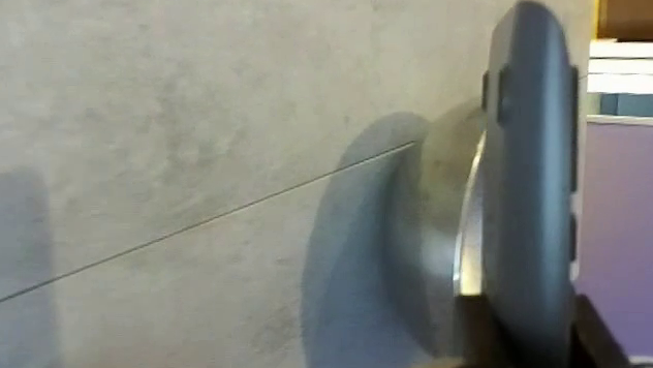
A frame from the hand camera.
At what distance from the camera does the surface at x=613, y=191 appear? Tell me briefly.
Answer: The surface at x=613, y=191 has a depth from the camera of 113 cm.
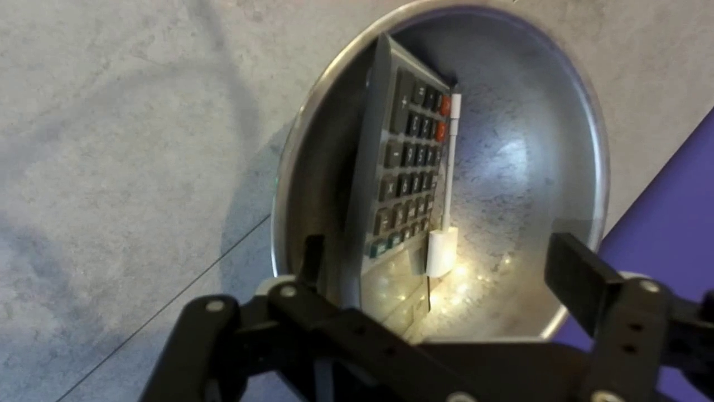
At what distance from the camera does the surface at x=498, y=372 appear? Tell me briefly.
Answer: The surface at x=498, y=372 has a depth from the camera of 9 cm.
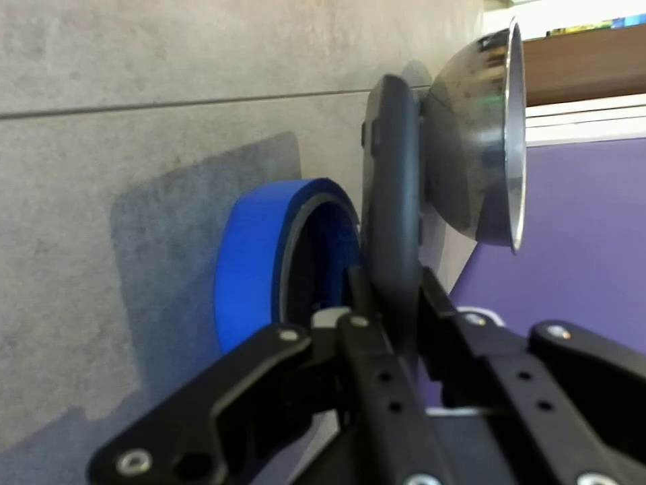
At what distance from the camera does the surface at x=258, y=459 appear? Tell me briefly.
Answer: The surface at x=258, y=459 has a depth from the camera of 11 cm.
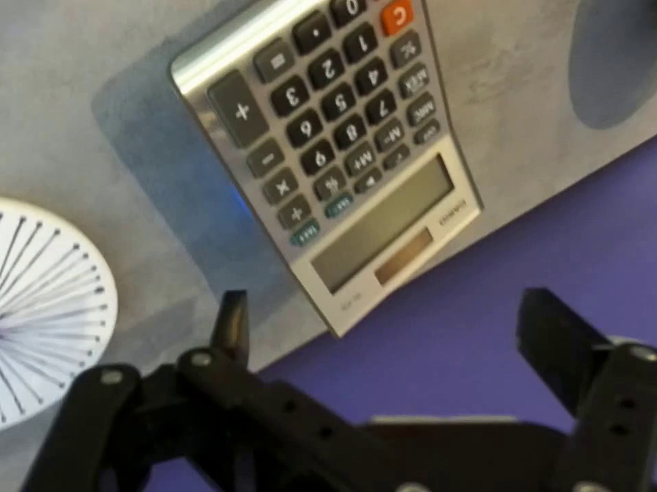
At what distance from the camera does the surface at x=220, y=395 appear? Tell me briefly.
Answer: The surface at x=220, y=395 has a depth from the camera of 10 cm.
